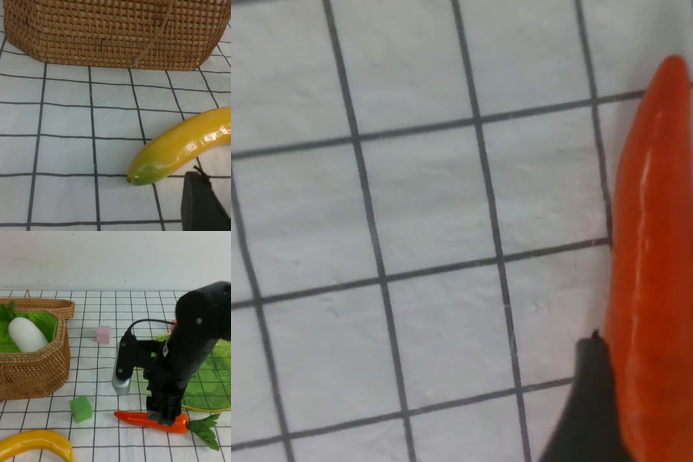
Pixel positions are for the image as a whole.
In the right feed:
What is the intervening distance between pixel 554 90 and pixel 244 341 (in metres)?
0.141

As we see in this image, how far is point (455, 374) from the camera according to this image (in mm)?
213

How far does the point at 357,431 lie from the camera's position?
213 mm

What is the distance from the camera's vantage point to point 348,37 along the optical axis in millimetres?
208

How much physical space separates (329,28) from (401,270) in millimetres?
88

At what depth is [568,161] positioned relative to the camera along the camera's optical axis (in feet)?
0.699

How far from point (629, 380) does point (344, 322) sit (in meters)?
0.101

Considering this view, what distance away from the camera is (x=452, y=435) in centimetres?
21.4

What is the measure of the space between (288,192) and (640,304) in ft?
0.415

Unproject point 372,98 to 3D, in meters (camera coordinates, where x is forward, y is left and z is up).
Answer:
(0.209, 0.031, 0.046)

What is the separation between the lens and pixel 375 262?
0.210 m

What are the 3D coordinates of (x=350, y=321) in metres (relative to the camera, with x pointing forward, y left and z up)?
(0.210, 0.040, -0.032)

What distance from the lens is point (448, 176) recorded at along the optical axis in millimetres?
211

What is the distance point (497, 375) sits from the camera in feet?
0.700
